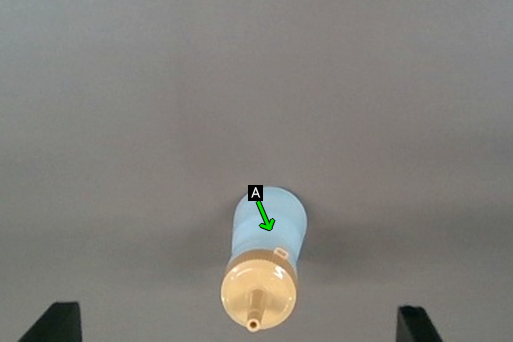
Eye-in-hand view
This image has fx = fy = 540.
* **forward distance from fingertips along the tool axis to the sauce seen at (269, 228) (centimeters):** 26.6
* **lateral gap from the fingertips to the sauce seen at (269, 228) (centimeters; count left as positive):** -0.5
